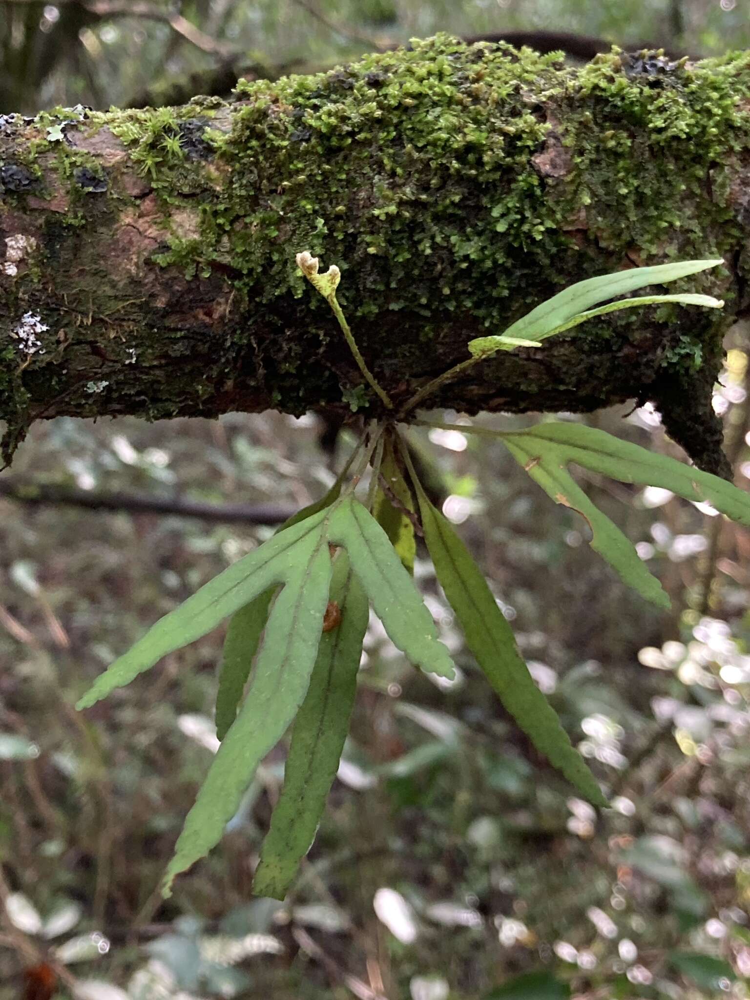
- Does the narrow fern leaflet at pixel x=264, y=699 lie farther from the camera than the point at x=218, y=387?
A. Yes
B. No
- B. No
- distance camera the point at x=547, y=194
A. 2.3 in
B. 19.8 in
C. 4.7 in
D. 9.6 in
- D. 9.6 in
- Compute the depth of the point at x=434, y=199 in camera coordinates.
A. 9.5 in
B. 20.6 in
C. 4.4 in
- A. 9.5 in
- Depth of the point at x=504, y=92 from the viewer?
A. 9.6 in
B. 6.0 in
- A. 9.6 in
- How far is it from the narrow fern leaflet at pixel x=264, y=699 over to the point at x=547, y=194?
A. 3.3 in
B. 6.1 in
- B. 6.1 in
